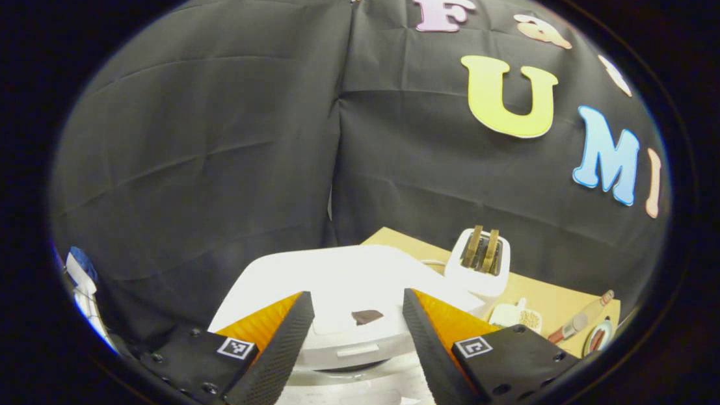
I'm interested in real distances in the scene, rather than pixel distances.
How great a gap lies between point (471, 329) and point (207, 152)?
2.088ft

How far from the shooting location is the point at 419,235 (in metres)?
0.605

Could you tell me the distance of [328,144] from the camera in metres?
0.675

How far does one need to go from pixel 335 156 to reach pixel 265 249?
1.447 ft

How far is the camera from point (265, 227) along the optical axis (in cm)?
62.2

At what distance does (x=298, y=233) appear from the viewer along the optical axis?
0.705 metres

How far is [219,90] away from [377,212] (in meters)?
0.654

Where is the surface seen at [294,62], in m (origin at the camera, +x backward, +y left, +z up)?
(-0.487, 0.205, 0.504)

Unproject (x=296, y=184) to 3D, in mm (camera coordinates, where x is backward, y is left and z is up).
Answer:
(-644, 205, 65)

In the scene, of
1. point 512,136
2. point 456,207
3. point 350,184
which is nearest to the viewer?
point 512,136

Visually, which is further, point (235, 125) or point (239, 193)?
point (239, 193)

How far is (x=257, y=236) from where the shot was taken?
0.610 meters

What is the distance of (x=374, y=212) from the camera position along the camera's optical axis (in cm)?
68.9

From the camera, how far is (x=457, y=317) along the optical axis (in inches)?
3.55

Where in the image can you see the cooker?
[345, 293]

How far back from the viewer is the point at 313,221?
729mm

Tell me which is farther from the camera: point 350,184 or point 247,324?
point 350,184

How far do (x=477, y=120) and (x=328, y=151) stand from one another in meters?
0.478
